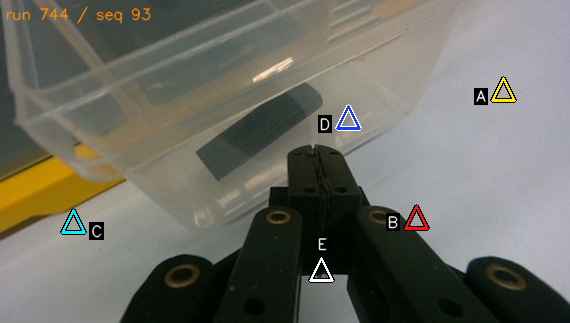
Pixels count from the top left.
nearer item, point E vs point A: point E
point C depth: 153 millimeters
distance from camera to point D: 168 millimeters
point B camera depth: 139 millimeters
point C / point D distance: 160 millimeters
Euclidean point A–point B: 103 millimeters
